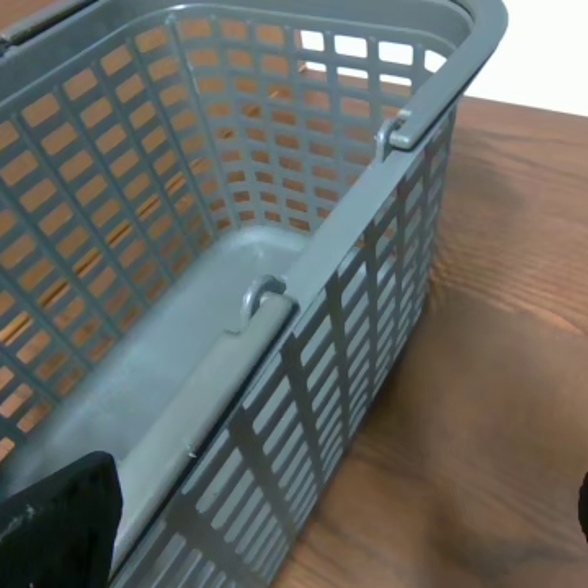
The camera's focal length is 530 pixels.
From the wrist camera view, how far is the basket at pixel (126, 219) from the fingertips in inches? 15.8
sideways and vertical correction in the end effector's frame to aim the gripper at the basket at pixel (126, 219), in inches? 7.2 left, 2.6 down
